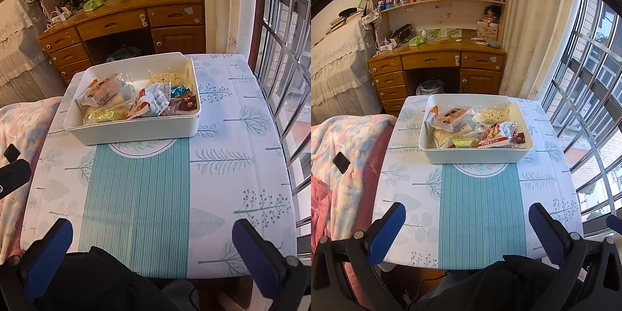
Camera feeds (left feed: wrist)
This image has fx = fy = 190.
**Question:** Which one is deeper in the image, pixel [154, 63] or the teal striped runner @ [136, 199]?
**Answer:** pixel [154, 63]

**Question:** Taking depth into account, what's the distance between the orange bread pack @ [102, 93] and the white plastic bin @ [133, 132]? [centimeters] Just the number.
**Answer:** 11.6

**Question:** In this picture, how far from the camera is the orange bread pack @ [102, 93]? [centimeters] Just the number.
**Answer:** 40.6

**Question:** What's the distance from my viewpoint to pixel [38, 57]? [centimeters] Just the number.
**Answer:** 117.5

